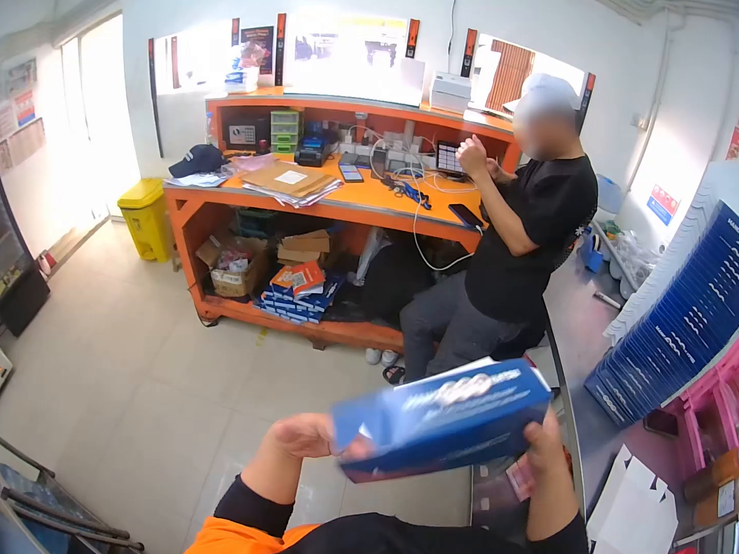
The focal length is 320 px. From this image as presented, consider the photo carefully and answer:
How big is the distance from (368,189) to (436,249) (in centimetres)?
76.5

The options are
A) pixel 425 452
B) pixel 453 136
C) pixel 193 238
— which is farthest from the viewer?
pixel 193 238

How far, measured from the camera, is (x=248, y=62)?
3.889 ft

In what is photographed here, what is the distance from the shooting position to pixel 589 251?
1.049 m

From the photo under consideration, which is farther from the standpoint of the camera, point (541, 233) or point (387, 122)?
point (387, 122)

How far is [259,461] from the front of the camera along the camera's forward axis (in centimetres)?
30.3

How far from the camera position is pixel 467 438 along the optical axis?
27.9cm

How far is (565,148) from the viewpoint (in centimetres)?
78.2

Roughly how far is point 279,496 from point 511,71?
310.0 cm

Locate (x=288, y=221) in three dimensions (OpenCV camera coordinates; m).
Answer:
(-0.504, -0.350, 1.901)

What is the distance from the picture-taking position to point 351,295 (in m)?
1.902

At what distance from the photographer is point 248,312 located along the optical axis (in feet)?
5.443

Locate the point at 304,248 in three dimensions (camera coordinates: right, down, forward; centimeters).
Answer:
(-37.9, -16.8, 181.8)

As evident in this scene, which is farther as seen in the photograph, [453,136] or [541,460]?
[453,136]

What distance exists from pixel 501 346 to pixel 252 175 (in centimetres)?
112.8

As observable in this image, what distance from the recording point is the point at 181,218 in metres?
1.319

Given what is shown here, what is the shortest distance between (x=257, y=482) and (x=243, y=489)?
0.119ft

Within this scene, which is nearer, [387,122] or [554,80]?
[554,80]

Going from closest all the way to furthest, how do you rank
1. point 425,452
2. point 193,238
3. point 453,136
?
point 425,452 < point 453,136 < point 193,238

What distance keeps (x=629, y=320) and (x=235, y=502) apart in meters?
0.904

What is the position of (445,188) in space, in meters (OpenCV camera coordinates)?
(0.322, -0.375, 1.275)

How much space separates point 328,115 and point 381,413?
5.906ft

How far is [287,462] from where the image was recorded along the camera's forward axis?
31.1 cm
